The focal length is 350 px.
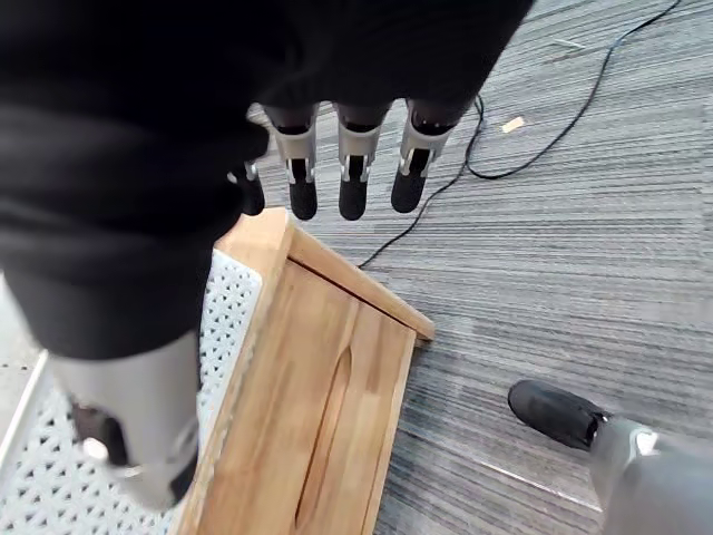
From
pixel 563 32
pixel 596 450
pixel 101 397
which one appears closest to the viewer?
pixel 101 397

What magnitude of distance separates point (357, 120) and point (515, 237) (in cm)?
56.3

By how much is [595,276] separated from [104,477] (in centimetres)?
63.1

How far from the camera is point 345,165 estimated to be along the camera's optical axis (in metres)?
0.17

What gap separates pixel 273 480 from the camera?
0.33m

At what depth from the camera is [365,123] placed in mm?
140

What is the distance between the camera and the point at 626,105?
23.87 inches

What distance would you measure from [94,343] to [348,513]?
474 mm

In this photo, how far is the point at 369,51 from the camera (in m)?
0.06

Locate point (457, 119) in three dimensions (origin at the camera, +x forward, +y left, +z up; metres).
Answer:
(0.111, -0.035, 0.053)

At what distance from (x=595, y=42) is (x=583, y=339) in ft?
1.95

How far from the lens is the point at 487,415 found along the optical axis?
542 mm

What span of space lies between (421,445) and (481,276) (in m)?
0.31

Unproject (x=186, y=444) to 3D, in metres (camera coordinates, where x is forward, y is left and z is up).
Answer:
(0.078, 0.036, -0.035)

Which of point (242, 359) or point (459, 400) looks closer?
point (242, 359)

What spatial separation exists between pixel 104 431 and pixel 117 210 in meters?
0.04

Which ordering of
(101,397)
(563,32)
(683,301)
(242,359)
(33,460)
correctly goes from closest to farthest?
(101,397), (33,460), (242,359), (683,301), (563,32)

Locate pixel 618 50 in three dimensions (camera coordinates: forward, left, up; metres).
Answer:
(0.650, -0.507, 0.445)

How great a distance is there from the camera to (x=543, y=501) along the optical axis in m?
0.48

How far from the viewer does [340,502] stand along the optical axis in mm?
422

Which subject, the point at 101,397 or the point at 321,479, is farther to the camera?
the point at 321,479

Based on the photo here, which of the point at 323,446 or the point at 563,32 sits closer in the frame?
the point at 323,446

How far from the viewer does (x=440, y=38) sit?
6.3cm
